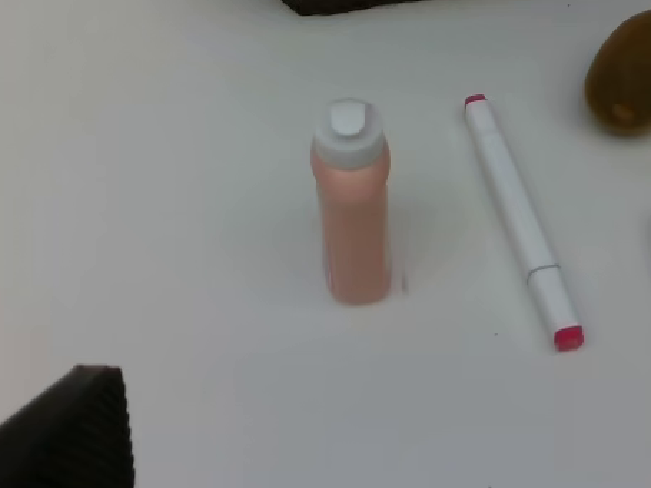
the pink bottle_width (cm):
2.9
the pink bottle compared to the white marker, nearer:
pink bottle
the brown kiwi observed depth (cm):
46.2
